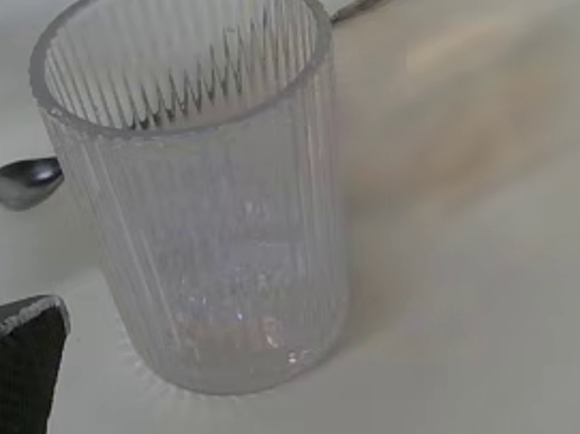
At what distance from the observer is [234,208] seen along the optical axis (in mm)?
183

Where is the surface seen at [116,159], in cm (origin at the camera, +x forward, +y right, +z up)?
(17.5, -3.6, 1.2)

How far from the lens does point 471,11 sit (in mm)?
350

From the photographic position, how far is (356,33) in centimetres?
34.4

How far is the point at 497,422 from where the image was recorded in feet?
0.71

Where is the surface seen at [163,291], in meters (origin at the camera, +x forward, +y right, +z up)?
(0.203, -0.031, -0.018)

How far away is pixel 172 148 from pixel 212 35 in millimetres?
57

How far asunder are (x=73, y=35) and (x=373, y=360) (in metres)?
0.12

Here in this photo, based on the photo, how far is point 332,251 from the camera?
0.22 meters

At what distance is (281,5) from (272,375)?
0.315ft

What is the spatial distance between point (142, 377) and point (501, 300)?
10.5 cm

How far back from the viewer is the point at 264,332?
0.700 feet

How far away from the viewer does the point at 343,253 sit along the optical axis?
22.9 cm

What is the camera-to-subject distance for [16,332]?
87 millimetres

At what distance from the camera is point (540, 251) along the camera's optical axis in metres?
0.26

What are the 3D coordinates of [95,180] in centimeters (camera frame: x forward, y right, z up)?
(18.4, -4.3, 0.8)
